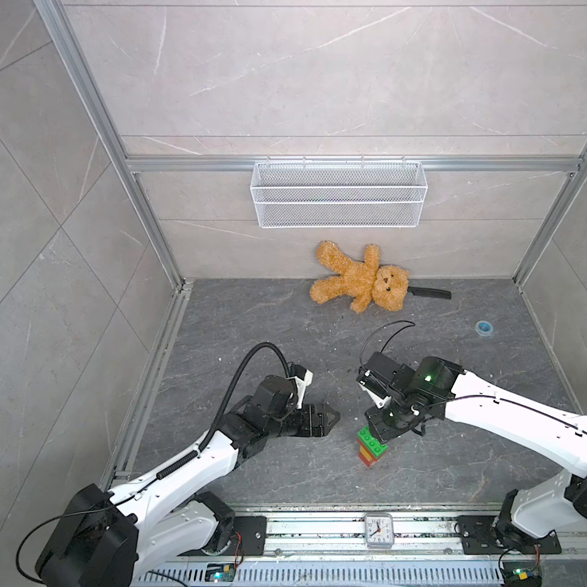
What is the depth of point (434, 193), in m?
1.017
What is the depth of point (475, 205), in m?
1.057
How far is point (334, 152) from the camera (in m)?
0.926
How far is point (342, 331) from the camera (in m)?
1.099
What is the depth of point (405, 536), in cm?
76.4
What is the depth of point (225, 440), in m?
0.579
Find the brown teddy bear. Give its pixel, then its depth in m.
(367, 283), 1.136 m
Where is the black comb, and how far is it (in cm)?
(444, 294), 119.9 cm
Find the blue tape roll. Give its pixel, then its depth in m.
(483, 328), 1.101 m
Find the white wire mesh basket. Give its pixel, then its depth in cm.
(401, 196), 90.7 cm
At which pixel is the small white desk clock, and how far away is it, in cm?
(379, 531), 74.5 cm
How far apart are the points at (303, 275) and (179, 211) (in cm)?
43.3
